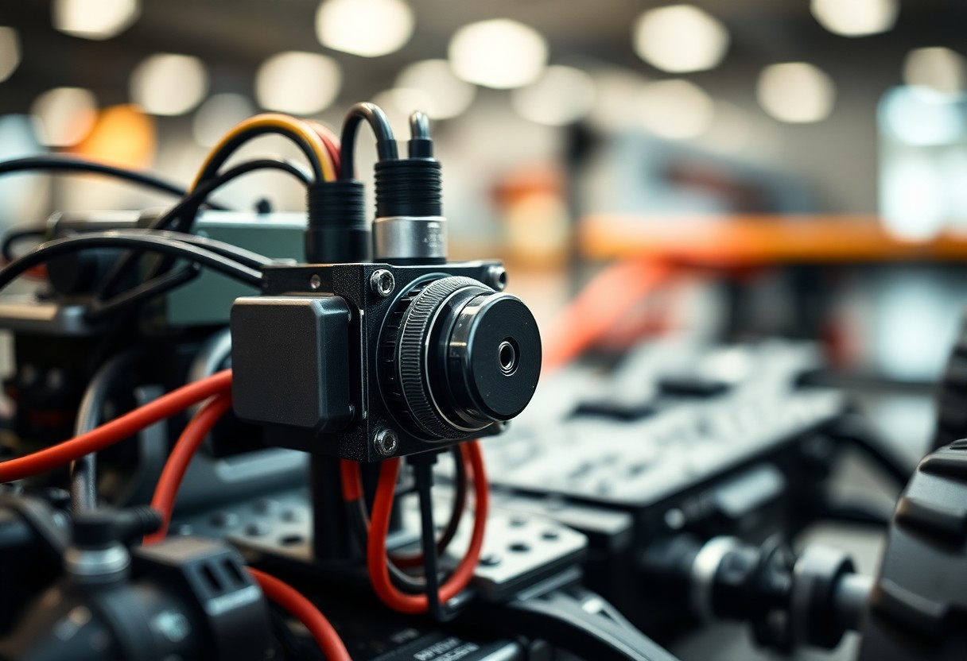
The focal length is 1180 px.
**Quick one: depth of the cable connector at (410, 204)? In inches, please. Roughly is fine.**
~11 in

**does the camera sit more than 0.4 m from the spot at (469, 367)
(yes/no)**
no

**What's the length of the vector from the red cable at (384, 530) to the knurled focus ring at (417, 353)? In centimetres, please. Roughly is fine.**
~5 cm

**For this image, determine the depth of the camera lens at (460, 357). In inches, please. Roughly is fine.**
~10 in

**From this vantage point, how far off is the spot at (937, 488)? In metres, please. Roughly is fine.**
~0.25 m

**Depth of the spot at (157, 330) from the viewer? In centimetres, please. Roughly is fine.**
~32 cm

